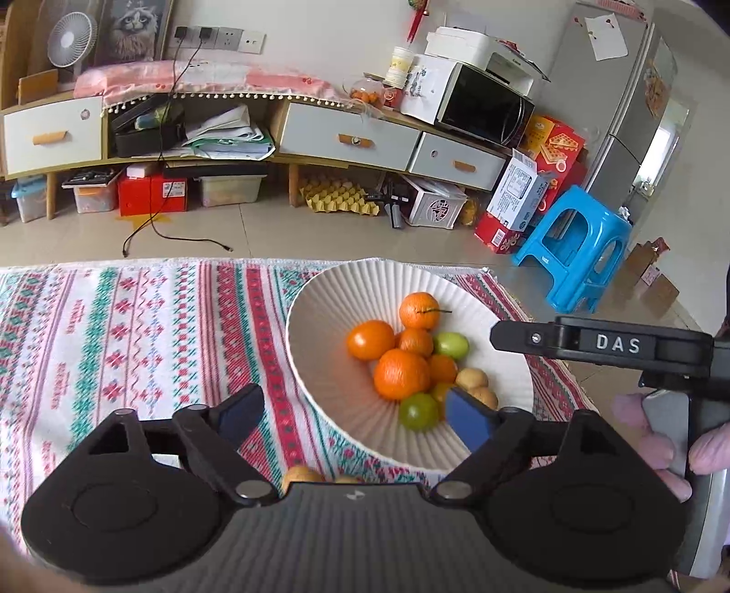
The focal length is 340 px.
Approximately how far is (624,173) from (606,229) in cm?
68.6

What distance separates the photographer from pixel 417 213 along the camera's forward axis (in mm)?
1292

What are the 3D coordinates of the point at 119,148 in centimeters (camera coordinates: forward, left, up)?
(70.8, 66.7, 46.4)

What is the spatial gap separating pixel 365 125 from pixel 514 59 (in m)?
0.646

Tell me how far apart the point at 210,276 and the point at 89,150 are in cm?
84.9

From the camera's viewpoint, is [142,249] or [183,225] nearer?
[142,249]

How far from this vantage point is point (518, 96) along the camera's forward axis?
3.315ft

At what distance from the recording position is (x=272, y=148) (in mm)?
890

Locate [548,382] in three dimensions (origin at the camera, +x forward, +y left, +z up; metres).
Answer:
(0.328, -0.215, -0.077)

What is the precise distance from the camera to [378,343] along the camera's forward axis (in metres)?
0.259

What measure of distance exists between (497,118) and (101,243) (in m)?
1.419

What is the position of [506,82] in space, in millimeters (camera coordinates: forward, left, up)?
(1039, -610, 927)

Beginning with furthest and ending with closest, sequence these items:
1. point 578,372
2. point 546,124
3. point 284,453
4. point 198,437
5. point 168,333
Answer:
point 546,124 > point 578,372 > point 168,333 > point 284,453 > point 198,437

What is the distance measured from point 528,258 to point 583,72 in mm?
1074

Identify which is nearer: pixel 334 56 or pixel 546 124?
pixel 334 56

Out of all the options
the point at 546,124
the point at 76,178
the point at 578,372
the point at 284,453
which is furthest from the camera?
the point at 546,124

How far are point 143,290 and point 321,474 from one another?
0.718ft

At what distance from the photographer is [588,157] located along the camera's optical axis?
1.210 meters

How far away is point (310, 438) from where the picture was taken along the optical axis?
22.2cm

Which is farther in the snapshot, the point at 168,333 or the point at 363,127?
the point at 363,127

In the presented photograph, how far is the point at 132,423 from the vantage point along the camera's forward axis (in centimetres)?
7.8

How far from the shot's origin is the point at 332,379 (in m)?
0.235

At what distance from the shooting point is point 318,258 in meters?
0.981
